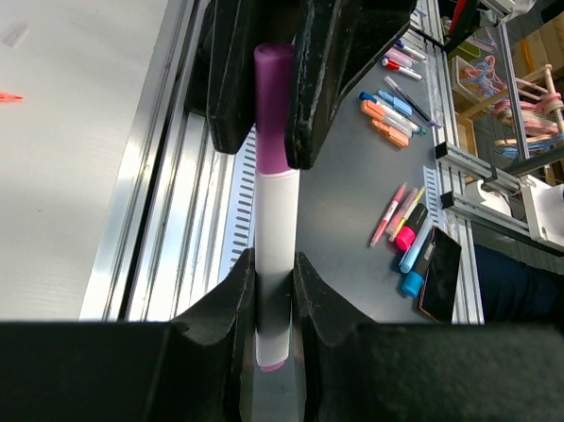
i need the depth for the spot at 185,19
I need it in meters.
about 0.54 m

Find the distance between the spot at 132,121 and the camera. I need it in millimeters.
about 442 mm

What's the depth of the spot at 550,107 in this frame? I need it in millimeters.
about 1915 mm

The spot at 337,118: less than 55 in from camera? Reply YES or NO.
YES

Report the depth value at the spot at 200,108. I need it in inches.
about 19 in

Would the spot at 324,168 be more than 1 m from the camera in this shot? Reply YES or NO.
NO

